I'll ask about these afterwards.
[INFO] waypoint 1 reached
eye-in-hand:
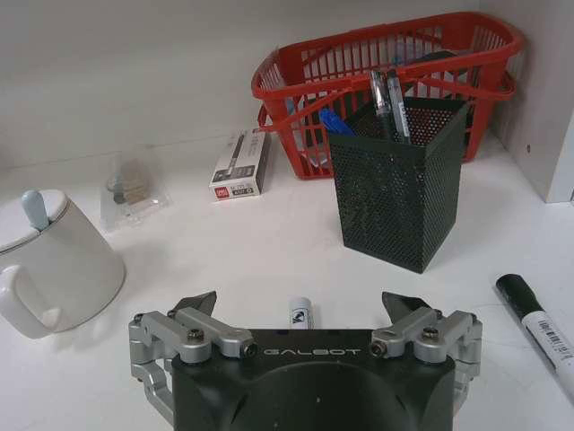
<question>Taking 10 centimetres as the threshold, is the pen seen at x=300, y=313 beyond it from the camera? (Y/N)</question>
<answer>Y.</answer>
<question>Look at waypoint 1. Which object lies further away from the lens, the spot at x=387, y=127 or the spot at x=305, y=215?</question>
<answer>The spot at x=305, y=215.</answer>
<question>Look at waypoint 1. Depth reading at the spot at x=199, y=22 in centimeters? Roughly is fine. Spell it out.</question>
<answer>Forty-six centimetres.</answer>
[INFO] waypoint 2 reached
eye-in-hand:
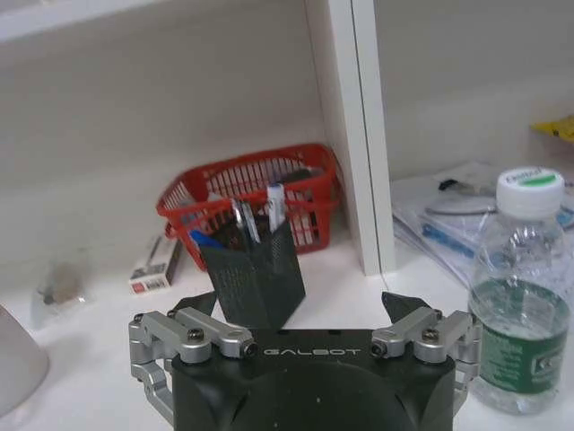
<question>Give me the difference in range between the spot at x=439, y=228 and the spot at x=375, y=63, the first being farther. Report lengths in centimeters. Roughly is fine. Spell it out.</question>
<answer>Ten centimetres.</answer>
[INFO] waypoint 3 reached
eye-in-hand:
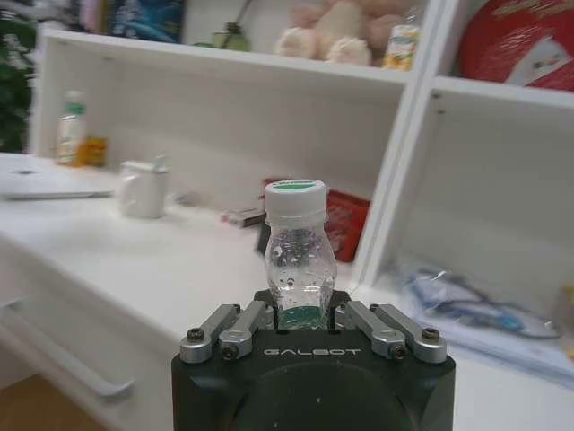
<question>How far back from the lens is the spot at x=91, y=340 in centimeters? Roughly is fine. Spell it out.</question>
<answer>Forty-two centimetres.</answer>
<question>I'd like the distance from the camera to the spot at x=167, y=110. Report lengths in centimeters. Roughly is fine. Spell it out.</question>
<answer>One hundred four centimetres.</answer>
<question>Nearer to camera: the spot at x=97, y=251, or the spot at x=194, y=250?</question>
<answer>The spot at x=97, y=251.</answer>
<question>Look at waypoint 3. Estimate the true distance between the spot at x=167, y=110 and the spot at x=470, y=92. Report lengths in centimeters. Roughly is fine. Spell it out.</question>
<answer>Eighty-three centimetres.</answer>
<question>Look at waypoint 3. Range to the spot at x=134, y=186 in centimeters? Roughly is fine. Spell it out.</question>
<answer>Sixty-six centimetres.</answer>
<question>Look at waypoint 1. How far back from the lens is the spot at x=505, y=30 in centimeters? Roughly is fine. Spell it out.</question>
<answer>Thirty-three centimetres.</answer>
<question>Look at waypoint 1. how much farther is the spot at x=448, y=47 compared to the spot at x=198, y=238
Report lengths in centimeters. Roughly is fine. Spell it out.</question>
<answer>Six centimetres.</answer>
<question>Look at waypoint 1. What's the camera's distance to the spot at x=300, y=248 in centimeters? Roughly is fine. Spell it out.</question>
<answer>Thirty-two centimetres.</answer>
